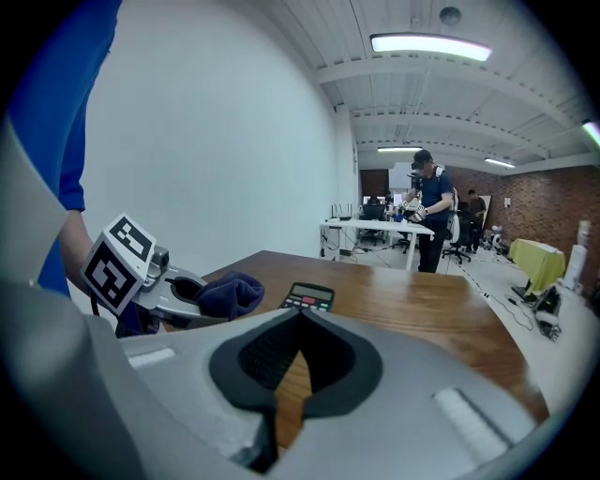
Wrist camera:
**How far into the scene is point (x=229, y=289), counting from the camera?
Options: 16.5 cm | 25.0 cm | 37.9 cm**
16.5 cm

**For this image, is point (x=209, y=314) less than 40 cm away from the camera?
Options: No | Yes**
Yes

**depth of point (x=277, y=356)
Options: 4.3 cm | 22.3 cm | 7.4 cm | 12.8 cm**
7.4 cm

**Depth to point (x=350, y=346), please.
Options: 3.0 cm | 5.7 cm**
5.7 cm

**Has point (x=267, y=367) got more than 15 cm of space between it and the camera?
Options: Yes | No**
No

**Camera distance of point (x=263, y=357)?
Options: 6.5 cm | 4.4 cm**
6.5 cm

